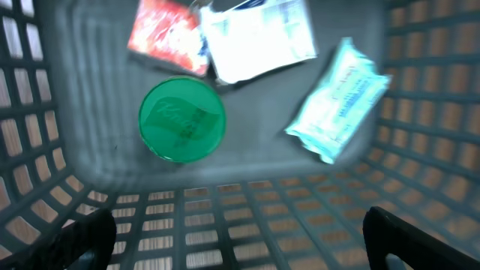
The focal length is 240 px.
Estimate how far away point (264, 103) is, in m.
0.281
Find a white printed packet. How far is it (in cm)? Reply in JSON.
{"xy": [350, 88], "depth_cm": 26.8}
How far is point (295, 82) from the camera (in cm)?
28.4
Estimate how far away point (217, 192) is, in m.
0.264
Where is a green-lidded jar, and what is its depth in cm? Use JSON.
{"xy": [182, 111], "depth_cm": 18.2}
